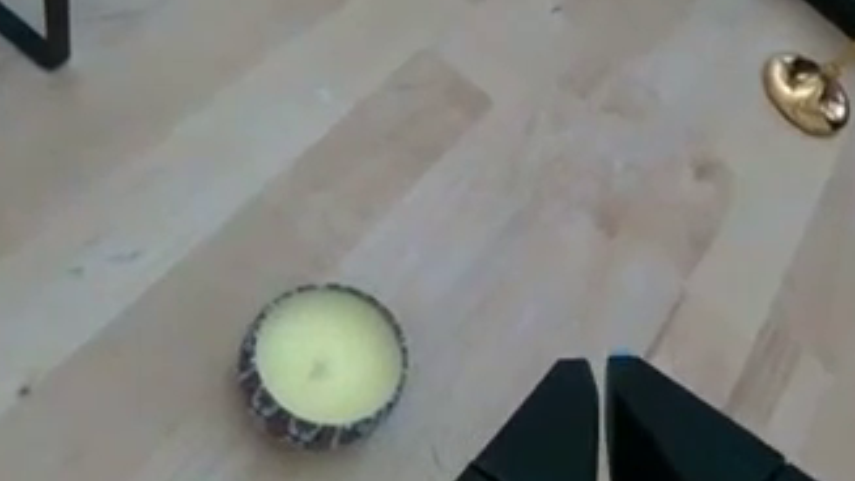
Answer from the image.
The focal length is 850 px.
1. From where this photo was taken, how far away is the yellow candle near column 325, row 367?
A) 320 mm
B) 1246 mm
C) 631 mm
A
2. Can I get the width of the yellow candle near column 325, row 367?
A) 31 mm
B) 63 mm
B
